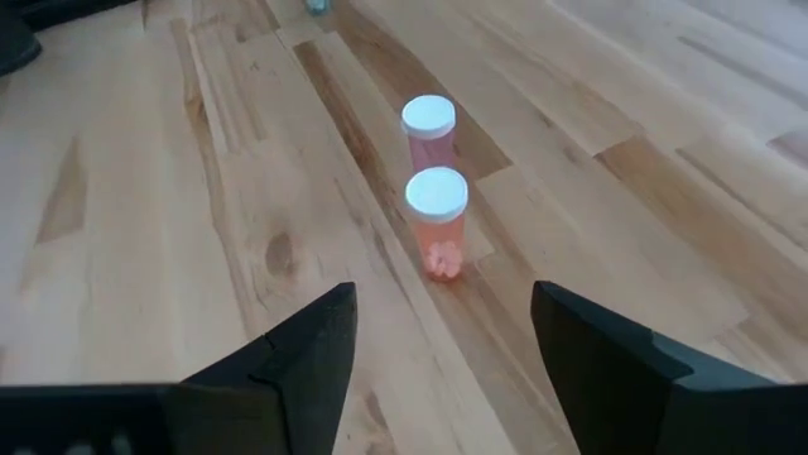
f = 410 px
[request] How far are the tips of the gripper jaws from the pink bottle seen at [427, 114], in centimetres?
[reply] 12.0
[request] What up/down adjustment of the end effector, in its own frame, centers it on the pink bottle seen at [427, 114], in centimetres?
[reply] up: 3.7
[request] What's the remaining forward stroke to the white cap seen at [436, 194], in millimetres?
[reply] 71
